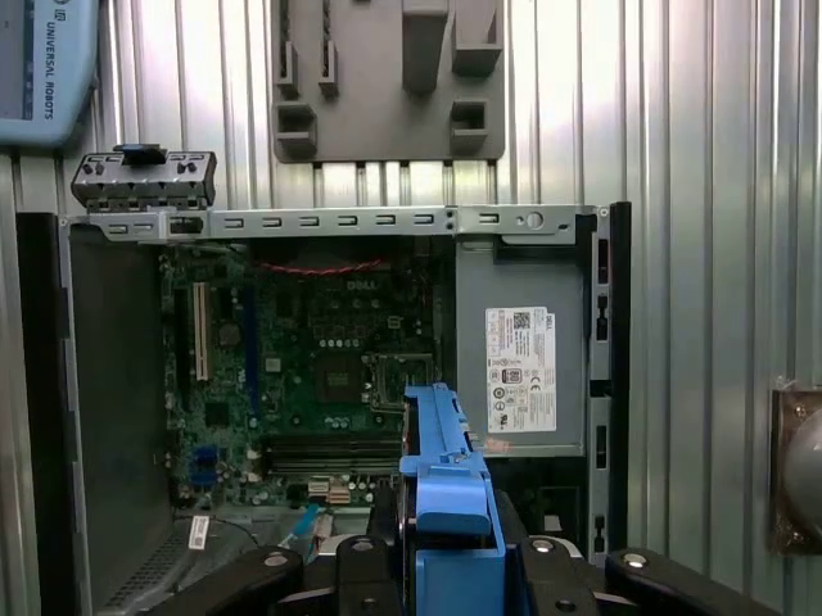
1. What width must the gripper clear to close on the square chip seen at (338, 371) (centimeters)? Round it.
Somewhere near 4 cm.
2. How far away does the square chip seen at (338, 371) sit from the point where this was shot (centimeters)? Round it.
It's about 46 cm away.
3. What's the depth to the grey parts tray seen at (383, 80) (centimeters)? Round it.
Maybe 45 cm.
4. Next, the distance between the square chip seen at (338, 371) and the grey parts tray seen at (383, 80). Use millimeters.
~264 mm
